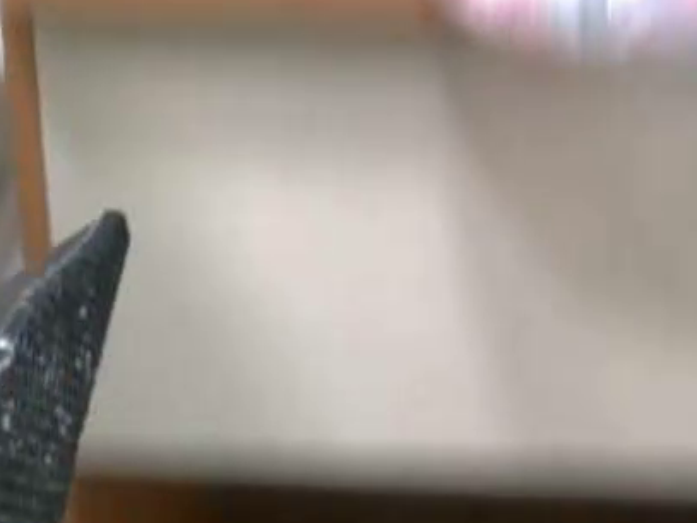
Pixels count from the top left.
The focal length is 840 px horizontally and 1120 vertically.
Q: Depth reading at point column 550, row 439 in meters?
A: The depth is 0.362 metres.
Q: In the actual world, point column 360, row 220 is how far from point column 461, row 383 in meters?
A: Just about 0.069 metres.
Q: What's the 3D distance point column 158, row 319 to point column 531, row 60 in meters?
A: roughly 0.174 metres
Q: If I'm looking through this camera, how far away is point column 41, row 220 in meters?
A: Close to 0.349 metres.
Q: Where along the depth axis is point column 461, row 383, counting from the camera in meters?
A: I'd estimate 0.357 metres.
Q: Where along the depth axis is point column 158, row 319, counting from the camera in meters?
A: I'd say 0.359 metres.
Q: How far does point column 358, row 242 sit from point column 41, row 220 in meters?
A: Estimated: 0.130 metres.
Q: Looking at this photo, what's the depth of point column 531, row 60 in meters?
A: 0.317 metres or so.
